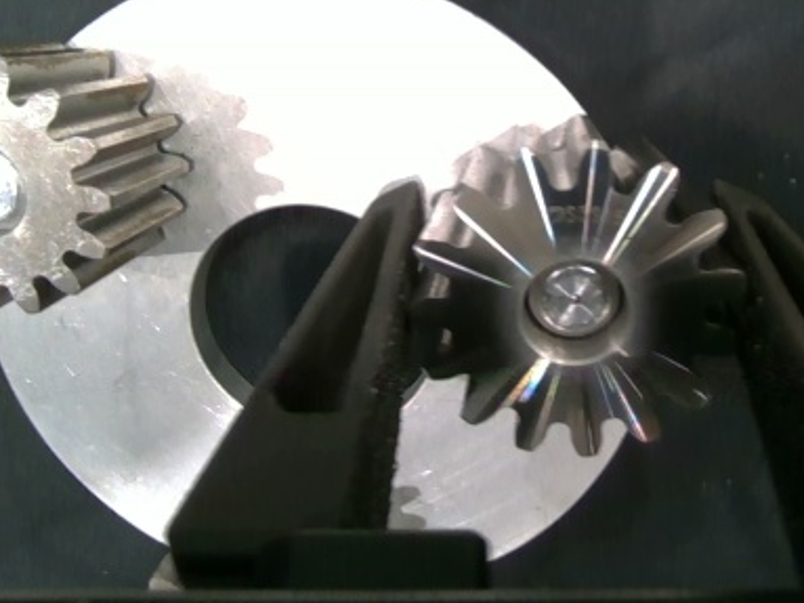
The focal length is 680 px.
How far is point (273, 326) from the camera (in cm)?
14.6
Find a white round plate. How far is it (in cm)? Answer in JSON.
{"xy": [345, 66], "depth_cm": 11.9}
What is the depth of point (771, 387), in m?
0.090
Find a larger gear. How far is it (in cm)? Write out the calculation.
Location: (578, 309)
Edges: (429, 224), (696, 352)
Apparent span = √((696 − 429)² + (352 − 224)²) = 296 px
Real span ≈ 4.4 cm
Depth = focal length × real span / apparent span = 680 × 4.4 / 296 = 10.1 cm
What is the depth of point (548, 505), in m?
0.146
